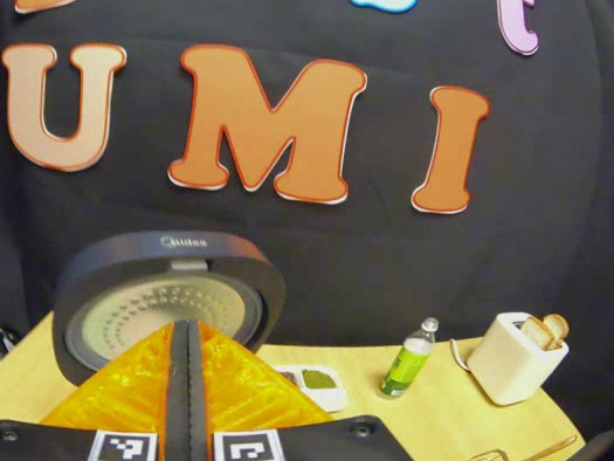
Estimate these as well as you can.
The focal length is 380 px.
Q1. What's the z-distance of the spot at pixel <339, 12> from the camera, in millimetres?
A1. That's 653 millimetres.

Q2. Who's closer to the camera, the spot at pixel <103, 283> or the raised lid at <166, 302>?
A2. The spot at pixel <103, 283> sits closer.

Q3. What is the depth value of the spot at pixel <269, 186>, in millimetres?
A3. It's roughly 751 millimetres from the lens.

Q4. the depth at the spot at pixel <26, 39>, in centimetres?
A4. About 55 centimetres from the camera.

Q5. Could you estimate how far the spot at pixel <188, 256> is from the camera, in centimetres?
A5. It's about 27 centimetres away.

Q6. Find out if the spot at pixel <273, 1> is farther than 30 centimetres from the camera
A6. yes

